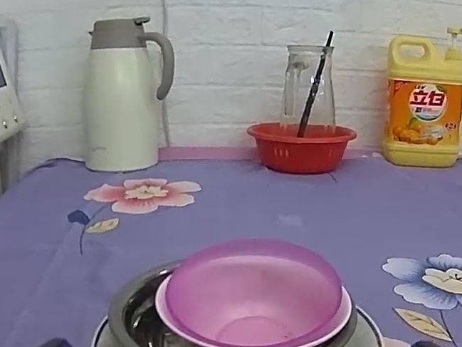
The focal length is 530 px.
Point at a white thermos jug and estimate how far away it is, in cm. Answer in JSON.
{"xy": [124, 92], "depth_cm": 83.2}
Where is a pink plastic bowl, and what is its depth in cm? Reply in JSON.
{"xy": [246, 295], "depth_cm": 33.3}
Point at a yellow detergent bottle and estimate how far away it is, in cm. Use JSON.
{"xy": [424, 83], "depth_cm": 88.8}
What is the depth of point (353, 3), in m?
0.942
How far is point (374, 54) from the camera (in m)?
0.976
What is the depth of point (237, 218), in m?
0.644
